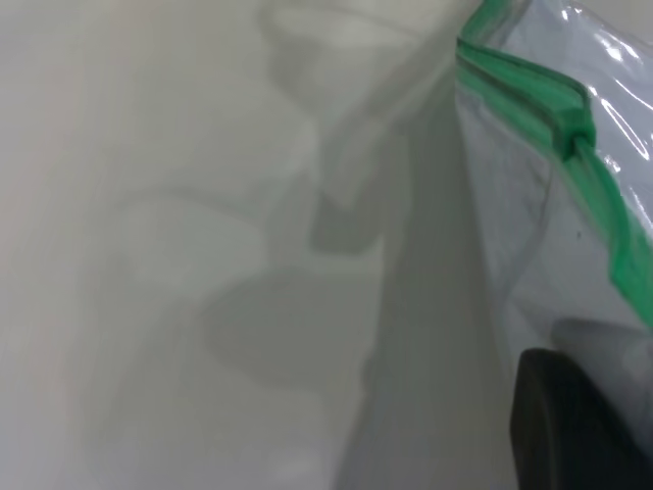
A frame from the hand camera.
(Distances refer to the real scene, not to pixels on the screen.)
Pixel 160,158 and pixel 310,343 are 0.09 m apart.
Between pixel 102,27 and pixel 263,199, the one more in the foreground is pixel 263,199.
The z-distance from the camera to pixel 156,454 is 0.17 m.
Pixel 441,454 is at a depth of 0.18 m.
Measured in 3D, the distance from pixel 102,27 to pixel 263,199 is 0.11 m.
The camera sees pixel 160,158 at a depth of 0.23 m.
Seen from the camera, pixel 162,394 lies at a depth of 0.18 m.
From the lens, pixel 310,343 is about 0.19 m away.
